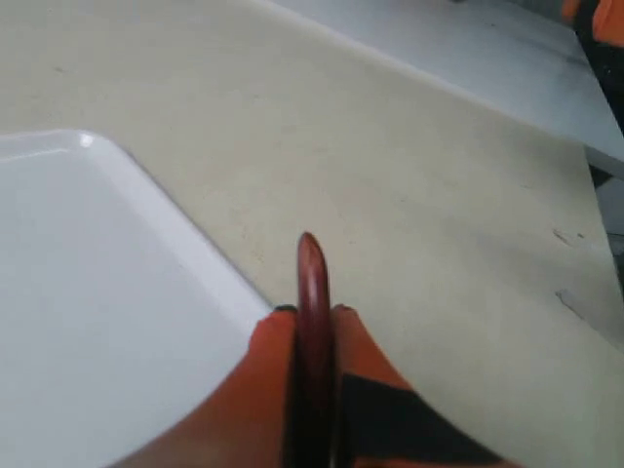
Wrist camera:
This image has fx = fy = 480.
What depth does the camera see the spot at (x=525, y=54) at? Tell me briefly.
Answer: Close to 1042 mm.
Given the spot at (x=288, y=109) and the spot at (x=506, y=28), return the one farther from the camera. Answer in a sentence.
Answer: It would be the spot at (x=506, y=28).
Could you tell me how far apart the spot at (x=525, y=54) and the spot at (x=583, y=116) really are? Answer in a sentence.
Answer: It's about 328 mm.
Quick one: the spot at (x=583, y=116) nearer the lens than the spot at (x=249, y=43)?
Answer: No.
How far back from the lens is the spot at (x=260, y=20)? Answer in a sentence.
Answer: The depth is 722 mm.
